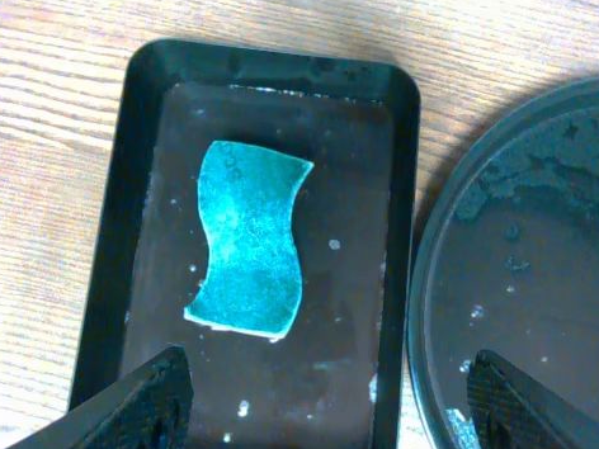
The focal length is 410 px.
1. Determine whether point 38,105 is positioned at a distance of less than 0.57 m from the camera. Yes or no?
yes
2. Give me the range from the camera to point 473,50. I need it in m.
0.307
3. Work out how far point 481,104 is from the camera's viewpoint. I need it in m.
0.300
